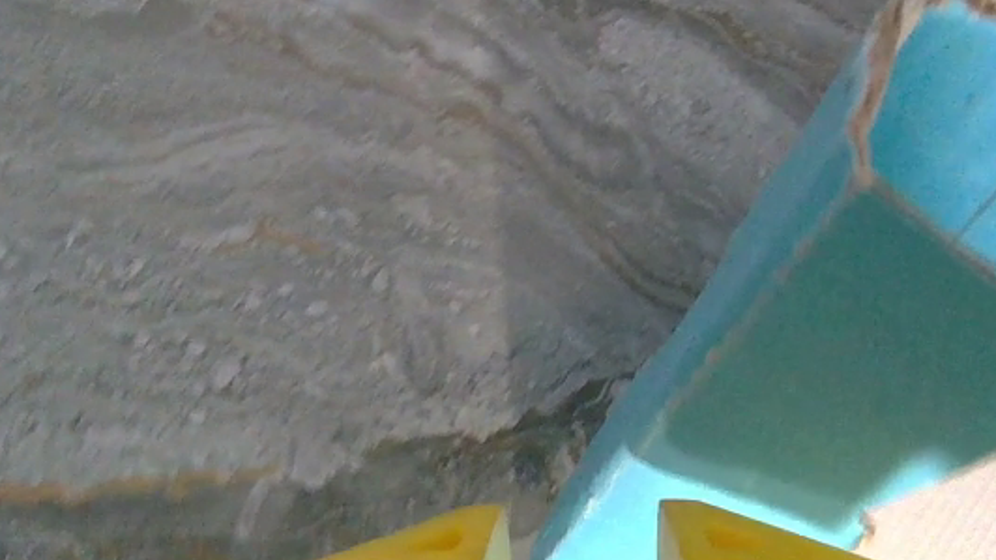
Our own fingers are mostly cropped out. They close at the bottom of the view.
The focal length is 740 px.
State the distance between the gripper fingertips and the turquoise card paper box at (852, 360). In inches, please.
The gap is 1.6 in.
